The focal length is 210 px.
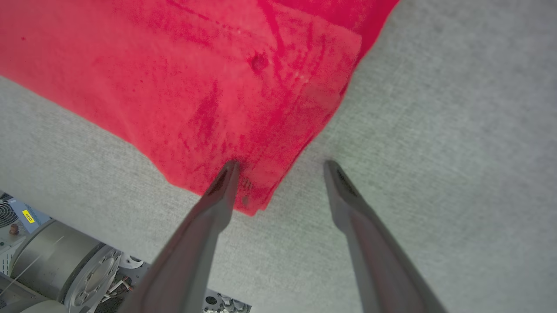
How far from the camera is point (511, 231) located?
11.2 cm

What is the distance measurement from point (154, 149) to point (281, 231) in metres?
0.083

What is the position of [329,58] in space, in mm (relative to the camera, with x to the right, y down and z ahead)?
(21, -38, 84)

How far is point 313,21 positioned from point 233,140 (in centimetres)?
5.9

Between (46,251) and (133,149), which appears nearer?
(133,149)

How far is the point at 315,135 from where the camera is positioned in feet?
0.325

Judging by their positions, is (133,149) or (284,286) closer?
(133,149)

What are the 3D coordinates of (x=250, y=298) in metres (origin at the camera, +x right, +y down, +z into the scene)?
(-0.020, 0.113, 0.163)

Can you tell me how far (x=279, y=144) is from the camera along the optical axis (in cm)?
10.0

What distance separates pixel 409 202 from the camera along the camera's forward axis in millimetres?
110

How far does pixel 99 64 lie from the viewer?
0.309ft

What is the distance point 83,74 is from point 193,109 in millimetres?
56

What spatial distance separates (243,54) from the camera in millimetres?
87

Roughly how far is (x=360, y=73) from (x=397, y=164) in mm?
48

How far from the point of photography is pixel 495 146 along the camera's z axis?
9.6 cm

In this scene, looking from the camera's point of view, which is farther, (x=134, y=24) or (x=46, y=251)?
(x=46, y=251)

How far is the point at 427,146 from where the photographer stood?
0.323ft
